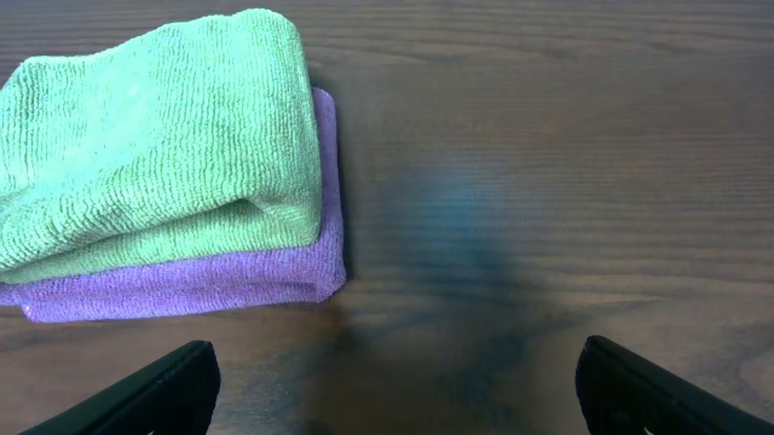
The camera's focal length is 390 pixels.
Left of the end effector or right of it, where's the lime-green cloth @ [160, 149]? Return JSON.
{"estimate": "left"}
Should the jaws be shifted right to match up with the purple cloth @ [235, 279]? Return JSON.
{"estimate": false}
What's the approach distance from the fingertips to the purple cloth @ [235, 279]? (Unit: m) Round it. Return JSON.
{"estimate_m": 0.07}
